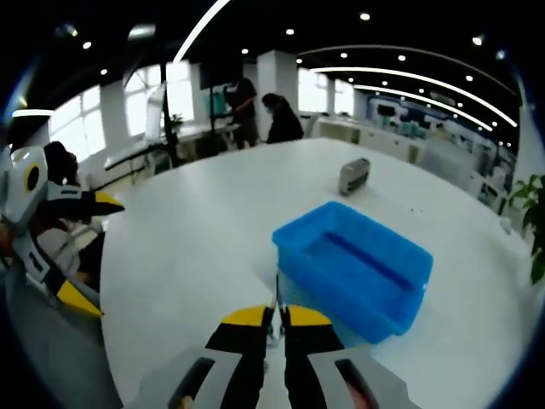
**Question:** the depth at point column 344, row 289, in inches? Reply in plain English.
**Answer:** Looks like 5.5 in.

**Question:** Camera-to-point column 313, row 151 range, in inches? Reply in plain English.
**Answer:** Point column 313, row 151 sits about 28.3 in away.

**Question:** Find which of point column 272, row 200 and point column 165, row 99 lies farther from the camera. Reply in plain English.
**Answer:** It would be point column 165, row 99.

**Question:** What's the z-distance of point column 410, row 230 from the camera, in inches? Reply in plain English.
**Answer:** Close to 11.0 in.

